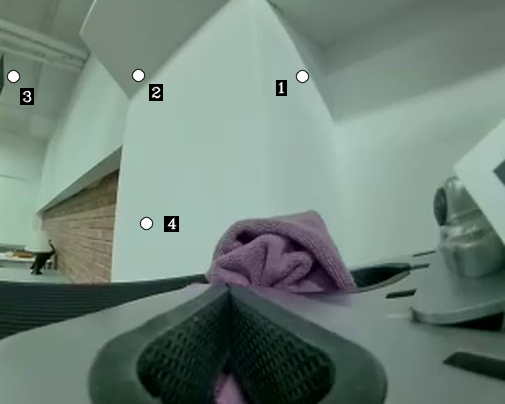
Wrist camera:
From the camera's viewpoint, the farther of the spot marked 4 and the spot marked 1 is the spot marked 4.
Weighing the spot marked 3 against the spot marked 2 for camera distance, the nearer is the spot marked 2.
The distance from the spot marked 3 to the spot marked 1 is 384.6 cm.
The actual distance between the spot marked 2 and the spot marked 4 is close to 34.0 cm.
